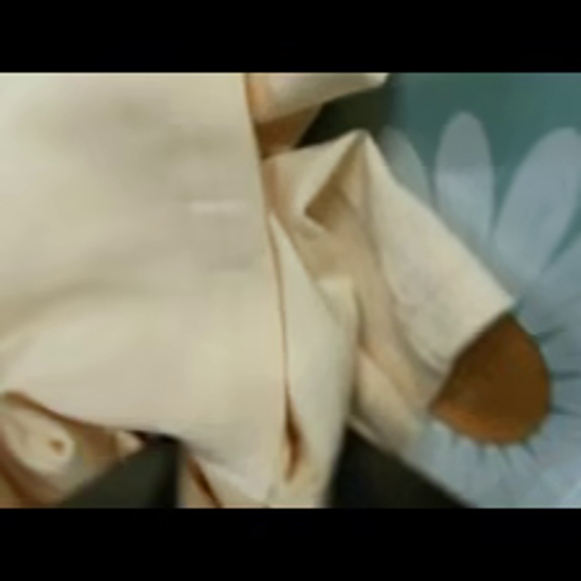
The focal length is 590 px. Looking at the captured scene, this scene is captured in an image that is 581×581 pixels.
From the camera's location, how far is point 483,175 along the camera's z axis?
13.3 cm

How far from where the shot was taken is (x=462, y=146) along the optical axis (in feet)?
0.44
